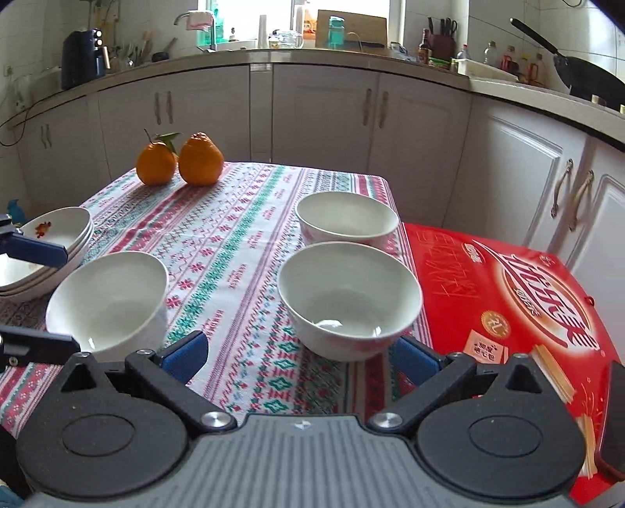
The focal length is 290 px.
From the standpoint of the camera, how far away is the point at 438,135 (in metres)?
0.938

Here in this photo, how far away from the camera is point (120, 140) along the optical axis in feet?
3.408

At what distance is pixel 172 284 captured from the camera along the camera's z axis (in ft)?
0.901

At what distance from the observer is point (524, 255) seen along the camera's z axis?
373 millimetres

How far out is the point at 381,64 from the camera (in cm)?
78.6

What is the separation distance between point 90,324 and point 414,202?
1.173m

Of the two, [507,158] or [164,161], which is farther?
[507,158]

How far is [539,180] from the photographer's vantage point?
0.513 meters

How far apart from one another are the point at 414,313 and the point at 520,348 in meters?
0.168

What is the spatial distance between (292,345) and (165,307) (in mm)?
102

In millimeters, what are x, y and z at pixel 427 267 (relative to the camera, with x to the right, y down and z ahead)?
(153, -1, 334)

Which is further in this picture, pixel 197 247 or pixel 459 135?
pixel 459 135

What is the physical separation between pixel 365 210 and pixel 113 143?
128.8cm

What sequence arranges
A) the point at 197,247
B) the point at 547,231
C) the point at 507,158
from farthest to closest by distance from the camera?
the point at 507,158
the point at 547,231
the point at 197,247

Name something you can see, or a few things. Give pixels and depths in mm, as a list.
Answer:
- red box (508, 296): 294 mm
- stacked plates (68, 226): 311 mm

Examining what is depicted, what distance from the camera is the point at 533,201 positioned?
54.1 cm

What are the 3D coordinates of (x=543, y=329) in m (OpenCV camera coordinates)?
(0.286, 0.073, 0.252)

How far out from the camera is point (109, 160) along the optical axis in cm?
109.7
